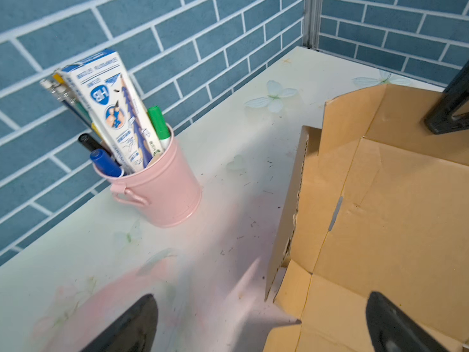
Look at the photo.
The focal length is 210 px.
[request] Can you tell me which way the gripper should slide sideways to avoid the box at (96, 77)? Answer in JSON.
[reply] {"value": "right"}
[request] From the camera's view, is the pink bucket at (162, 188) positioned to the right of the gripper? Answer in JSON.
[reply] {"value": false}
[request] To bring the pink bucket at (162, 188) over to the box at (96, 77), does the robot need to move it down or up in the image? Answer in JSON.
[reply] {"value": "up"}
